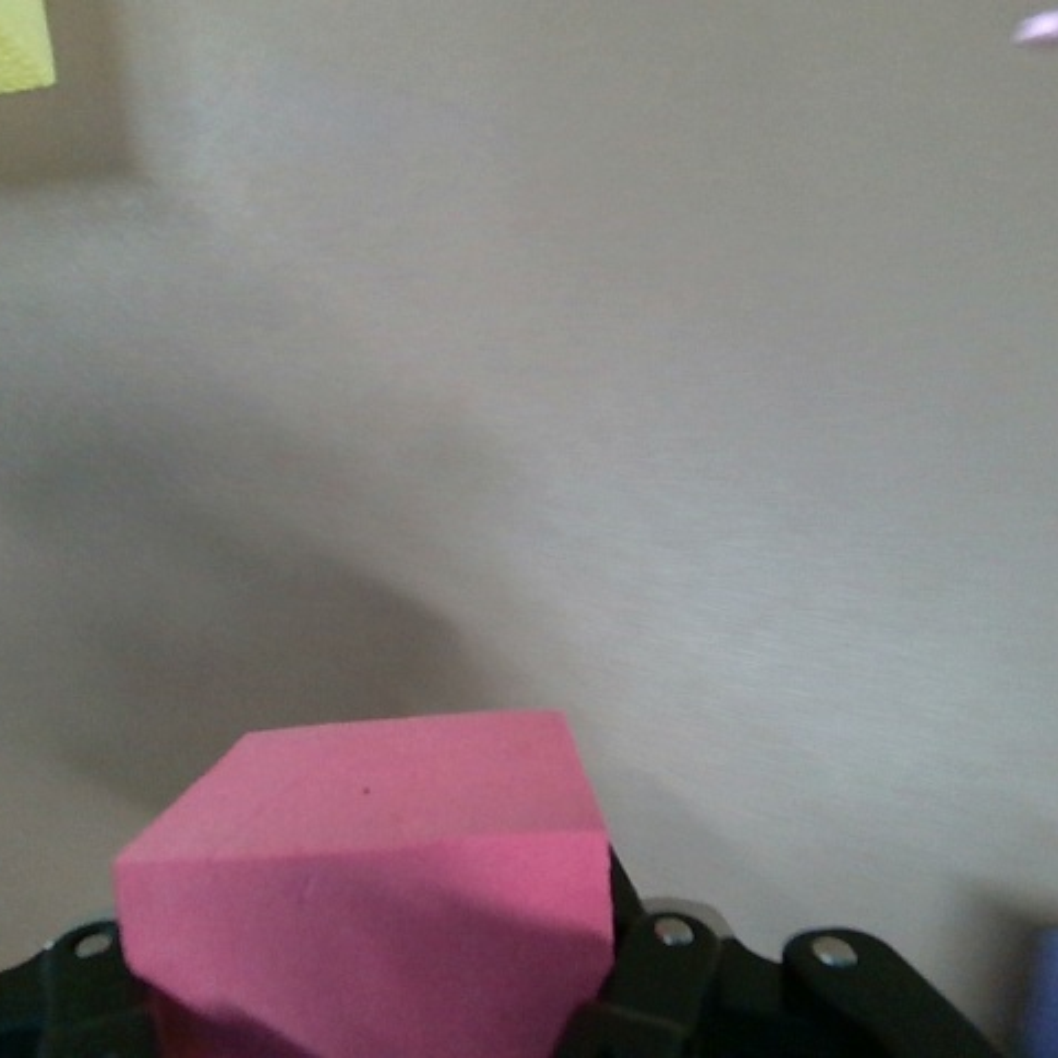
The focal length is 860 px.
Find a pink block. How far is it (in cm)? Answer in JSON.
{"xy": [380, 887], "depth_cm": 10.1}
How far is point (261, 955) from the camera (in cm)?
10.2
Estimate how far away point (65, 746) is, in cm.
22.2
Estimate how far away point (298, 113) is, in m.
0.217
